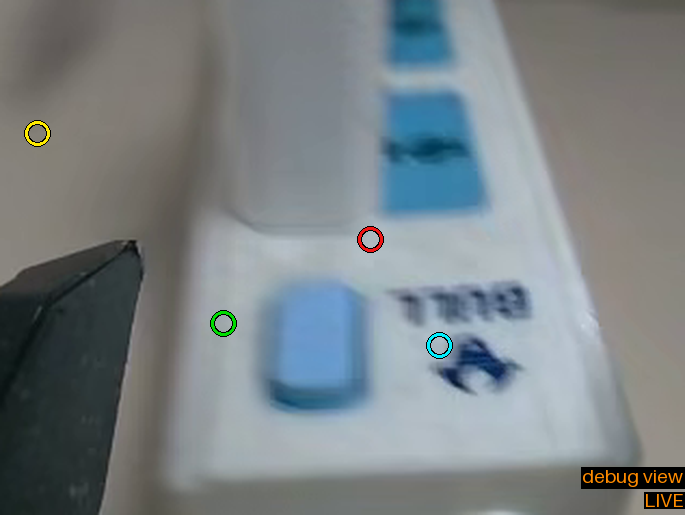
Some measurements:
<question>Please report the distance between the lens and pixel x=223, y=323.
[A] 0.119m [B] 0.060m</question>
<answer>A</answer>
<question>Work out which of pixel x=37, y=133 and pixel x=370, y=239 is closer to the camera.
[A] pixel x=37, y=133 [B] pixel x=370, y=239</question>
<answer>B</answer>
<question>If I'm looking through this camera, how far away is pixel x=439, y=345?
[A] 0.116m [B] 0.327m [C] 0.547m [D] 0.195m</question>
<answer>A</answer>
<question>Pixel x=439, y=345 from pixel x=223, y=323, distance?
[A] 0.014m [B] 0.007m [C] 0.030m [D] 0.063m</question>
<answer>C</answer>
